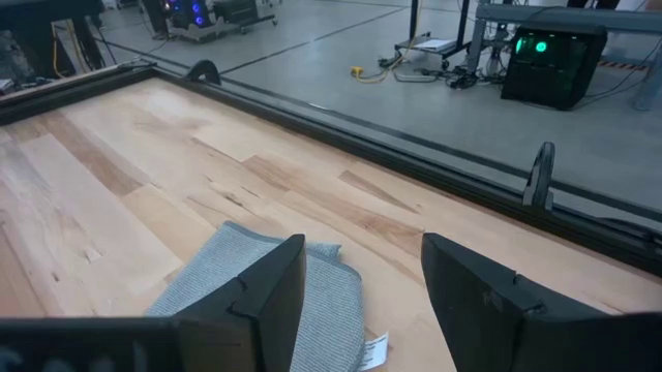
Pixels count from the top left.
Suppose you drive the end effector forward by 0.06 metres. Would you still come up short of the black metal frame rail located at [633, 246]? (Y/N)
Y
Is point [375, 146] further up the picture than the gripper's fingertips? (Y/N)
Y.
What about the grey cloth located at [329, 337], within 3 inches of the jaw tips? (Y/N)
N
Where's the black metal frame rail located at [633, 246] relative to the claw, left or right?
Looks like right.
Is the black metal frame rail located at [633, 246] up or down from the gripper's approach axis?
It's down.
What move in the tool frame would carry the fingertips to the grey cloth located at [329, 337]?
Move the gripper 0.012 metres left, 0.116 metres down and 0.078 metres forward.
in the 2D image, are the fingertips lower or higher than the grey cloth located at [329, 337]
The fingertips are higher in the 2D image.
